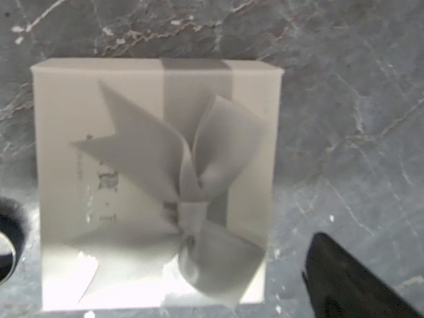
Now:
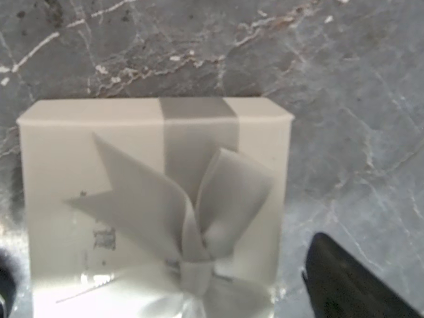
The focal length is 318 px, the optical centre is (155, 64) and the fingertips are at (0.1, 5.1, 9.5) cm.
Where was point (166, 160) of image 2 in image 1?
[166, 107]
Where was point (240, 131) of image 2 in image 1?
[234, 83]
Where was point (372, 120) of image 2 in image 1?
[361, 86]
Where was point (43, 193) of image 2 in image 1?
[52, 138]
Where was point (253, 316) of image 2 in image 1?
[246, 266]
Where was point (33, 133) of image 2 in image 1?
[45, 78]
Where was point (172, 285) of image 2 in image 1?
[170, 226]
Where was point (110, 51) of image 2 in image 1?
[115, 14]
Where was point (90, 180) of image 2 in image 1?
[96, 124]
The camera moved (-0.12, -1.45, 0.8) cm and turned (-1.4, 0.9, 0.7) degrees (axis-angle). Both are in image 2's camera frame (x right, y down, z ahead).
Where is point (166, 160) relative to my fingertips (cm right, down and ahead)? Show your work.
In image 1: (166, 107)
Lens distortion: small
Without the rotation = (166, 107) rotated by (1.4, -0.9, -0.7) degrees = (161, 99)
Parallax in y = 99 - 160 = -61 px
Pixels from centre = 99 - 64 = 35 px
Depth = (focal length · move down - pixels from centre · move ahead) / parallax = (318 · (-1.45) - 35 · 0.8) / (-61) = (-461.1 - 28) / (-61) = -489.1 / (-61) = 8.0 cm
Right of the camera ≈ 0.3 cm
Down from the camera ≈ 2.2 cm
From the fingertips = (right, down, depth) - fingertips = (0.3, 2.2, 8.0) - (0.1, 5.1, 9.5) = (0.2, -2.9, -1.5) cm
Between the fingers? no
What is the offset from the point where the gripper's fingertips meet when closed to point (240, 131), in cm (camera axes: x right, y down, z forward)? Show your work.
In image 1: (234, 83)
Lens distortion: small
Without the rotation = (234, 83) rotated by (1.4, -0.9, -0.7) degrees = (229, 74)
Parallax in y = 74 - 131 = -57 px
Pixels from centre = 74 - 64 = 10 px
Depth = (focal length · move down - pixels from centre · move ahead) / parallax = (318 · (-1.45) - 10 · 0.8) / (-57) = (-461.1 - 8) / (-57) = -469.1 / (-57) = 8.2 cm
Right of the camera = (x - centre x) · depth / focal length = (240 - 155) · 8.2 / 318 = 2.2 cm
Down from the camera = (y - centre y) · depth / focal length = (131 - 64) · 8.2 / 318 = 1.7 cm
From the fingertips = (right, down, depth) - fingertips = (2.2, 1.7, 8.2) - (0.1, 5.1, 9.5) = (2.1, -3.4, -1.3) cm
Between the fingers? no
